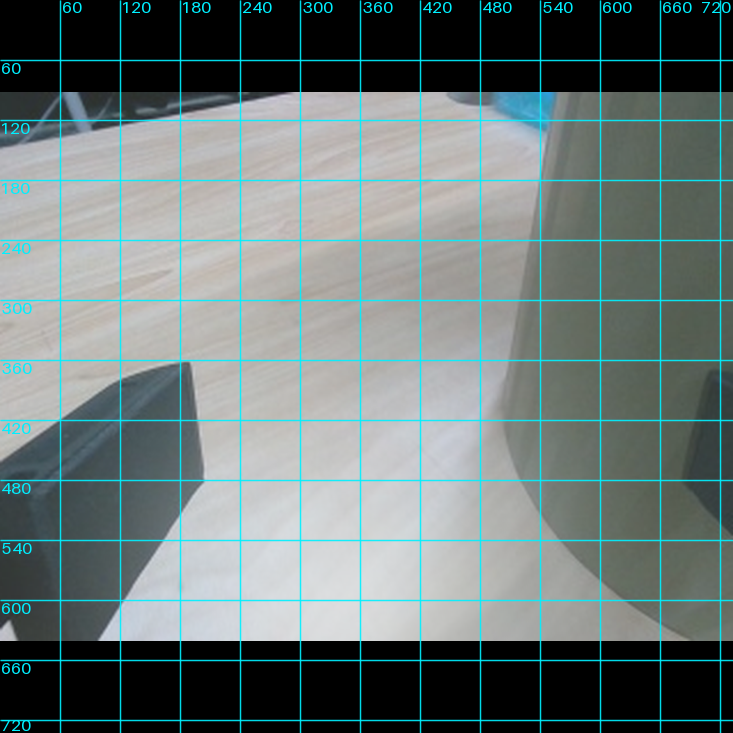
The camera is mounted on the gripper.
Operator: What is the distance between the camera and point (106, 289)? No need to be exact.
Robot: 25 centimeters
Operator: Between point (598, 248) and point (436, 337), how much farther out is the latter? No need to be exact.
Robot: 13 centimeters
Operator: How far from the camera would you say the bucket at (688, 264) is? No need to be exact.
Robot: 8 centimeters
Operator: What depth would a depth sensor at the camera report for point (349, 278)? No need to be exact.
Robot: 25 centimeters
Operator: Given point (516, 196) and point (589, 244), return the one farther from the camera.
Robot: point (516, 196)
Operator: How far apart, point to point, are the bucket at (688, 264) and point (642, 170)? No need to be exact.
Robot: 2 centimeters
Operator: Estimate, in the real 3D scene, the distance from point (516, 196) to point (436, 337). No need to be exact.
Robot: 15 centimeters
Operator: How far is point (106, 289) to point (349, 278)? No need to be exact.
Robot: 12 centimeters
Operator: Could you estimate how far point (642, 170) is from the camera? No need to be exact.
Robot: 8 centimeters
